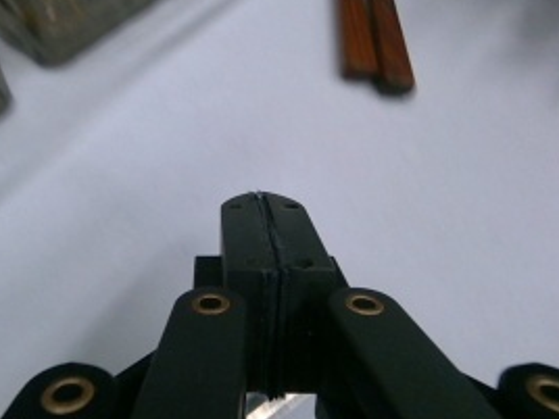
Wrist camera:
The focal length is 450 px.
Prompt: Tell me the distance between pixel (x=374, y=374) and pixel (x=190, y=19). Report lengths in millimeters. Digits only.
Response: 213

Prompt: What's the distance to pixel (x=178, y=149) from the camera position in millimeters? Digits only.
Response: 182

Prompt: From where the camera sits, does pixel (x=107, y=169) lie nearer than pixel (x=455, y=61)? Yes or no?
Response: yes

Prompt: What is the distance between the camera and pixel (x=336, y=113) in millimeters? Digits only.
Response: 210

Prompt: Give the depth of pixel (x=374, y=374) relative to the camera. Report lengths in millimeters. Digits only.
Response: 59

